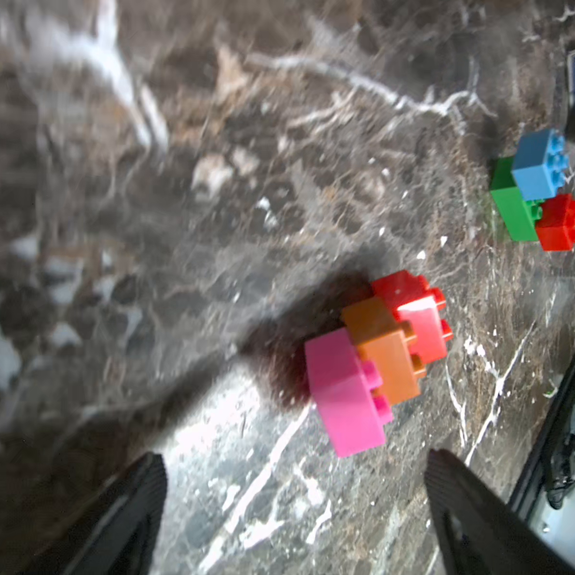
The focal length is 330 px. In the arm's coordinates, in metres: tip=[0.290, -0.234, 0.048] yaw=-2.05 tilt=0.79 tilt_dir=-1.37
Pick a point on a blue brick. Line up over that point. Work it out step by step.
Blue brick: pixel (539, 165)
Spot straight below the gripper: (235, 423)
Error right in the picture ≈ 0.210 m
Error up in the picture ≈ 0.123 m
Picture right, in the arm's axes = (cos(yaw), sin(yaw)) = (cos(-2.05), sin(-2.05)) = (-0.461, -0.887)
Picture up, in the arm's axes = (-sin(yaw), cos(yaw)) = (0.887, -0.461)
Move = error right × picture right + error up × picture up = 0.210 × (-0.461, -0.887) + 0.123 × (0.887, -0.461) = (0.012, -0.243) m
New position = tip + move = (0.290, -0.234) + (0.012, -0.243) = (0.302, -0.477) m
Distance to move = √(0.012² + (-0.243)²) = 0.243 m
Lined up already (within 0.02 m)? 0.243 ≥ 0.02, so no
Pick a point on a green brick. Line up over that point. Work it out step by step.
Green brick: pixel (519, 212)
Spot straight below the gripper: (235, 423)
Error right in the picture ≈ 0.245 m
Error up in the picture ≈ 0.100 m
Picture right, in the arm's axes = (cos(yaw), sin(yaw)) = (cos(-2.05), sin(-2.05)) = (-0.461, -0.887)
Picture up, in the arm's axes = (-sin(yaw), cos(yaw)) = (0.887, -0.461)
Move = error right × picture right + error up × picture up = 0.245 × (-0.461, -0.887) + 0.100 × (0.887, -0.461) = (-0.024, -0.263) m
New position = tip + move = (0.290, -0.234) + (-0.024, -0.263) = (0.266, -0.497) m
Distance to move = √((-0.024)² + (-0.263)²) = 0.264 m
Lined up already (within 0.02 m)? 0.264 ≥ 0.02, so no
